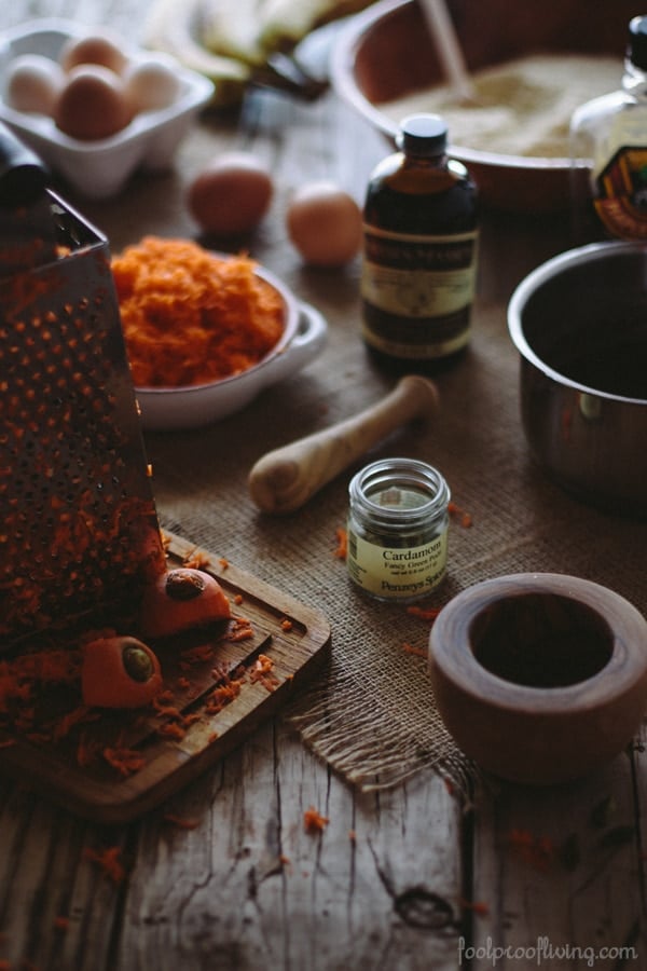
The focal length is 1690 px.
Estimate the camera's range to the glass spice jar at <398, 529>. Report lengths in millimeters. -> around 712 mm
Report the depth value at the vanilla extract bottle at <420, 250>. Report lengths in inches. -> around 31.8 in
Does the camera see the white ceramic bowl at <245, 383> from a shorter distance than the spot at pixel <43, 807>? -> nope
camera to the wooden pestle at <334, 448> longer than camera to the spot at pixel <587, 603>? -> yep
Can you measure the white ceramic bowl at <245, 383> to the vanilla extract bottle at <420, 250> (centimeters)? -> around 10.5 cm
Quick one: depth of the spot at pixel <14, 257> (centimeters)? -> around 62.0 cm
